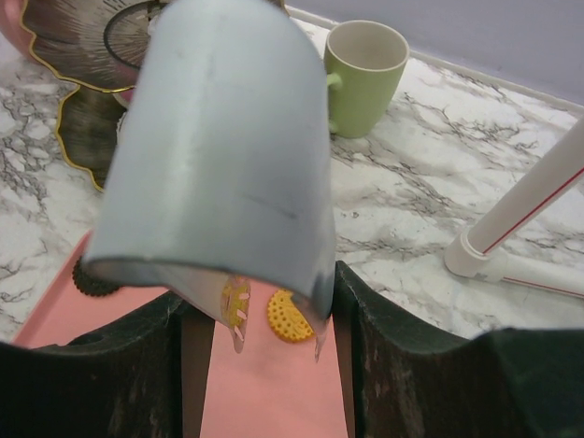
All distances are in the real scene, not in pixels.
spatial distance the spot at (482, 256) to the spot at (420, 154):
160 millimetres.
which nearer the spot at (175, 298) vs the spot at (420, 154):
The spot at (175, 298).
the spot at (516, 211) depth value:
254 millimetres.
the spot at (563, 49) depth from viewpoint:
459 millimetres.
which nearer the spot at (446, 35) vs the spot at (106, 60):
The spot at (106, 60).
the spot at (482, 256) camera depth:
304 millimetres.
